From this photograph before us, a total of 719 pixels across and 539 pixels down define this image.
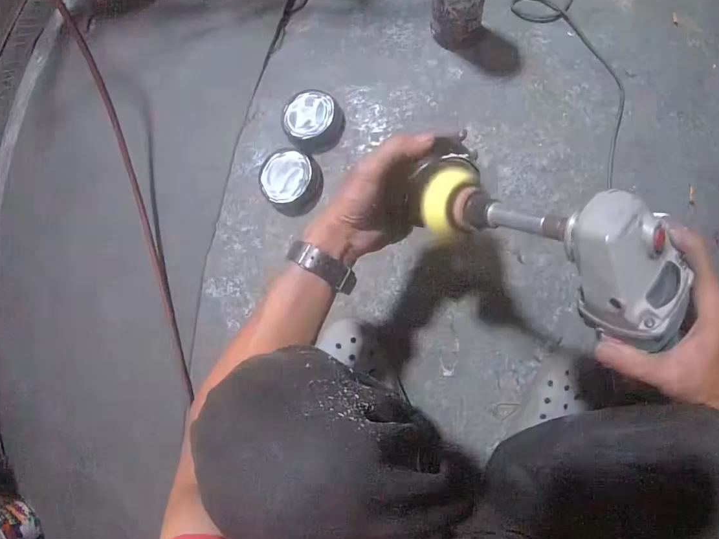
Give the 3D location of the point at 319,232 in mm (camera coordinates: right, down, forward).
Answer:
(-37, -34, 367)

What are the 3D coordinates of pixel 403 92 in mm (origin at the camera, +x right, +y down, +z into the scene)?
(64, -289, 603)

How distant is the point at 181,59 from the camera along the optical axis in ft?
2.21

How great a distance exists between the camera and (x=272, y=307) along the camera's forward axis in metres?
0.34

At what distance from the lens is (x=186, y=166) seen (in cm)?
67.3

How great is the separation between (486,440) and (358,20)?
2.481 feet

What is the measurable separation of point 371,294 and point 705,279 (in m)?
0.47

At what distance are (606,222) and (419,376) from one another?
447 mm

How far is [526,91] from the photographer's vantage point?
0.56m

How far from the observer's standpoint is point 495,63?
567 millimetres

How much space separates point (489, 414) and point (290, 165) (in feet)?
1.62

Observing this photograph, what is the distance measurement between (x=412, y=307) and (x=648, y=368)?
0.41 meters

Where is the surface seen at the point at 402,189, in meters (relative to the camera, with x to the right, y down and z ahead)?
(0.039, -0.075, 0.367)

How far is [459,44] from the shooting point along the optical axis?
22.01 inches

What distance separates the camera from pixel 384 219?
380mm

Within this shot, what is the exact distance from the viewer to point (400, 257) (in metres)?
0.60

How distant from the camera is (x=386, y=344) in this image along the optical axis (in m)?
0.59

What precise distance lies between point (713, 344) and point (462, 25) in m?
0.54
